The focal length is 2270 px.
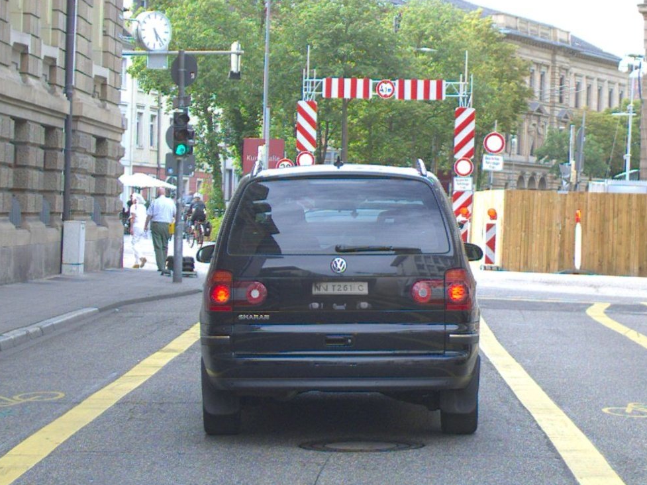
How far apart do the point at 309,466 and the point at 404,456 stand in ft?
2.63

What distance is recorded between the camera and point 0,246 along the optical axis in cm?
3336

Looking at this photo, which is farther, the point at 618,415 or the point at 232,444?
the point at 618,415

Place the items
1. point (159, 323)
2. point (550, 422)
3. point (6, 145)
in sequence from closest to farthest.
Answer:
point (550, 422), point (159, 323), point (6, 145)

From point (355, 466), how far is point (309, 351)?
0.77 m

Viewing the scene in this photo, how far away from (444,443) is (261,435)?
1.24m

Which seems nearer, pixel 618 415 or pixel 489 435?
pixel 489 435

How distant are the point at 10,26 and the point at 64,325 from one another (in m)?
8.39

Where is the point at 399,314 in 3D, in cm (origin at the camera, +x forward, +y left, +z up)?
(1352, -45, -43)

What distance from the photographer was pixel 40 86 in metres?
36.2

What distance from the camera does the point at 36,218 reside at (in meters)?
37.3

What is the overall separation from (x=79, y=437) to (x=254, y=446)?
1216mm

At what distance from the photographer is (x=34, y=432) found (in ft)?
49.4

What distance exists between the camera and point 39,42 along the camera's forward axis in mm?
36720

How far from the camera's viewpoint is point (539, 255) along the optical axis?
182 feet

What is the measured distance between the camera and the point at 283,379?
13511 mm

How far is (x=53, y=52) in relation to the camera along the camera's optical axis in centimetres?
3835

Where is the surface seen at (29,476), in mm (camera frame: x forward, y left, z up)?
(12672, 1640, -1296)

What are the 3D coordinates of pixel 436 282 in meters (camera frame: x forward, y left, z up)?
(13.55, -0.67, -0.23)

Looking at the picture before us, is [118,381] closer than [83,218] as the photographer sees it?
Yes

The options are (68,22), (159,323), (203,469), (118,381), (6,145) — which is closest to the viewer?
(203,469)

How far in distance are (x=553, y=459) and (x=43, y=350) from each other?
10443 millimetres

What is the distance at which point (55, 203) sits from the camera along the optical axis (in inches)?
1523
